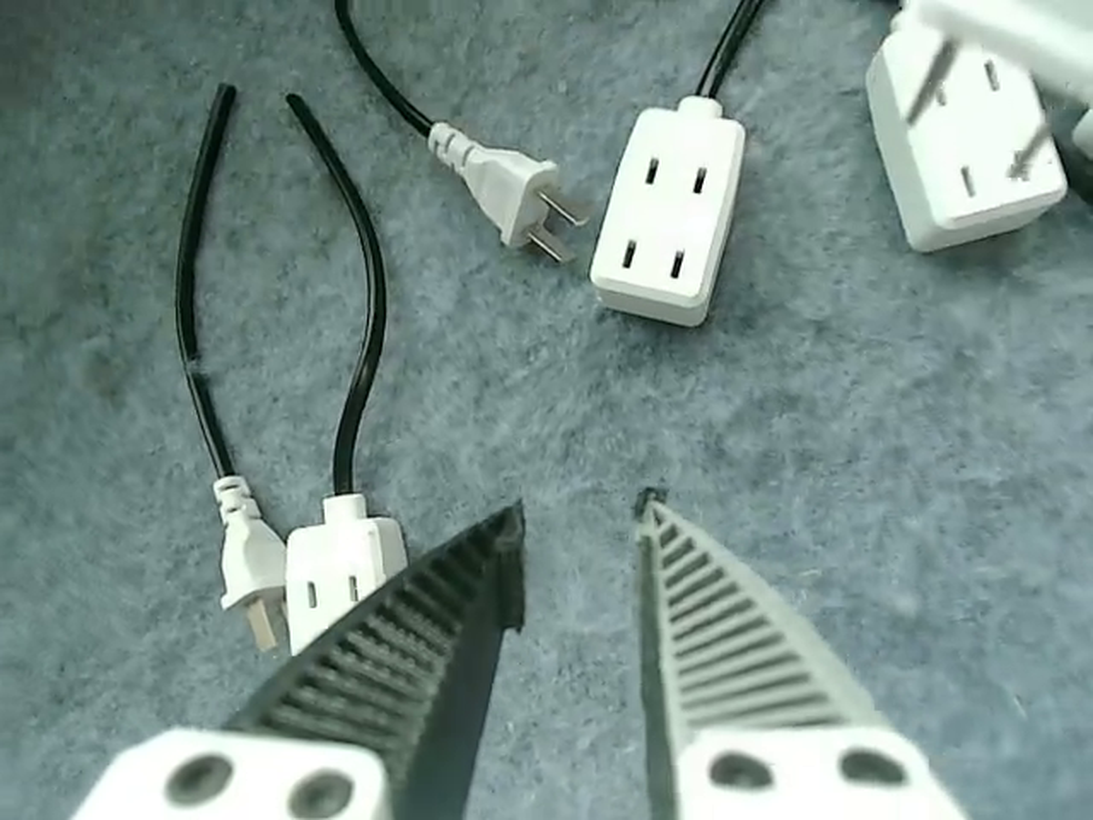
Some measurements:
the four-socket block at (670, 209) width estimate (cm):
2.9
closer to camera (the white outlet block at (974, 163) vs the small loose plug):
white outlet block
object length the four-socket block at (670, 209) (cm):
5.7
